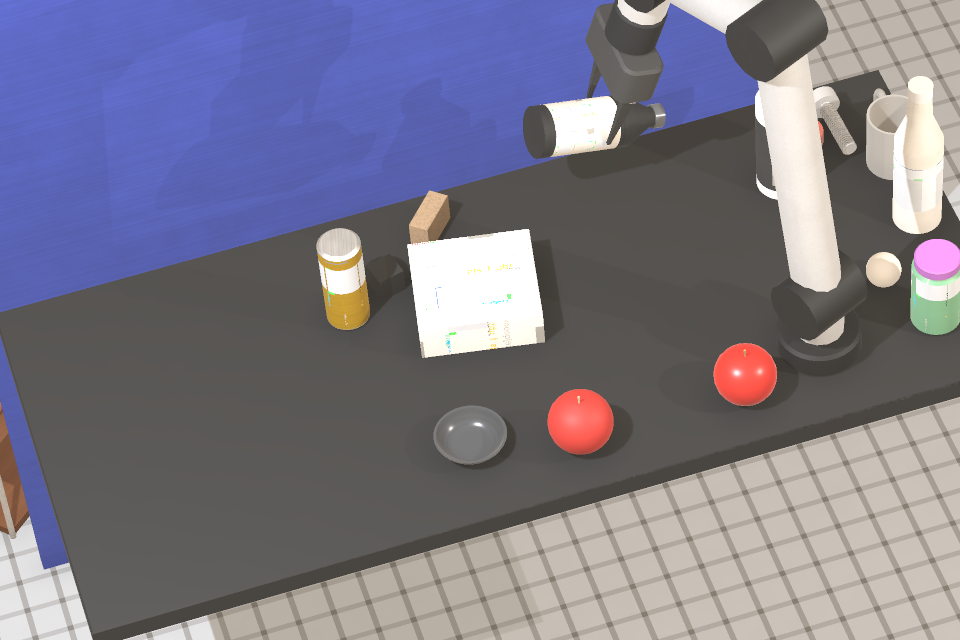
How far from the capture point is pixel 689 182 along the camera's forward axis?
4.789m

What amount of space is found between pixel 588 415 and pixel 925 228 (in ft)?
1.727

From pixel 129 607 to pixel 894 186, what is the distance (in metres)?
1.061

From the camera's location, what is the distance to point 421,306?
15.150 ft

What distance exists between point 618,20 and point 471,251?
34.5 centimetres

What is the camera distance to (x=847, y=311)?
4527 mm

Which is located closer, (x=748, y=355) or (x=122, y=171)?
(x=748, y=355)

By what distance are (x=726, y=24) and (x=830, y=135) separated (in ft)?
1.797

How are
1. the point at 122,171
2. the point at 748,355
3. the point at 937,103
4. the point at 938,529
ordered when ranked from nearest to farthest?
the point at 748,355 → the point at 122,171 → the point at 938,529 → the point at 937,103

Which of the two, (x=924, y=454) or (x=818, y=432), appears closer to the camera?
(x=818, y=432)

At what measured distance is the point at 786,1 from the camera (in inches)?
167.23

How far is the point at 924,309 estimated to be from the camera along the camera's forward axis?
4.567 meters

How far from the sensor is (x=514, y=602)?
17.979ft

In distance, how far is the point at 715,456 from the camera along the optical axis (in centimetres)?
451.4

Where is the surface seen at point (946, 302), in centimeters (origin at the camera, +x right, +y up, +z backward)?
(55.1, 2.1, -455.2)

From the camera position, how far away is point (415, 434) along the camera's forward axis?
455.8 cm

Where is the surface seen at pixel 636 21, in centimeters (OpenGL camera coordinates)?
(18.4, 35.1, -453.2)
